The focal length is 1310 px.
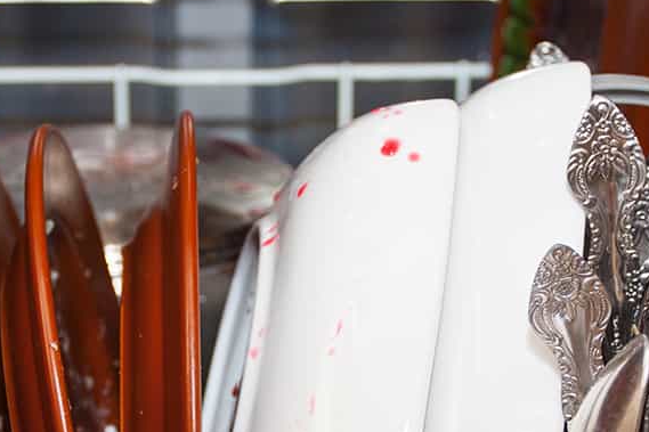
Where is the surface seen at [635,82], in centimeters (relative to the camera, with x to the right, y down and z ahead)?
(14, -6, 61)

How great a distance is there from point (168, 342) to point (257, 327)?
0.13 feet

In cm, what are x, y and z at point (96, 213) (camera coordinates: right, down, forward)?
(-16, 0, 89)

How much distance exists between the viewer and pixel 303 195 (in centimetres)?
55

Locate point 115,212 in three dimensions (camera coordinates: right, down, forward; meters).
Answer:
(-0.14, 0.00, 0.89)

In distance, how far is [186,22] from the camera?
46.4 inches

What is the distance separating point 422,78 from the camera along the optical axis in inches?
45.8

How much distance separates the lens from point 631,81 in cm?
61

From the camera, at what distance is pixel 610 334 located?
526 mm

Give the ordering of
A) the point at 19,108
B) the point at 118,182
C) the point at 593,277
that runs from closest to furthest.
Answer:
the point at 593,277, the point at 118,182, the point at 19,108

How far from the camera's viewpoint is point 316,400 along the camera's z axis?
0.49 m

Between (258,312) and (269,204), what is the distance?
1.00 ft

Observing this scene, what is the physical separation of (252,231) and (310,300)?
5.3 inches

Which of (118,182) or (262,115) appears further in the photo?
(262,115)

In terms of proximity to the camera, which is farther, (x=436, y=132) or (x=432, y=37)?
(x=432, y=37)

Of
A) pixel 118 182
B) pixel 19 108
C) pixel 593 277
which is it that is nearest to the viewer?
pixel 593 277

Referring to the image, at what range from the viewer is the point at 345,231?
20.3 inches

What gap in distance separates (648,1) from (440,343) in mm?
314

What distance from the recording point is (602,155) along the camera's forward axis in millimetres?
503

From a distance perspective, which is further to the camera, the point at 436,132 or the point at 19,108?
the point at 19,108

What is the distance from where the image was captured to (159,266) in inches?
22.8

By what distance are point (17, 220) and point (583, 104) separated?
1.19ft

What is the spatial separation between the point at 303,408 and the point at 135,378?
94 millimetres
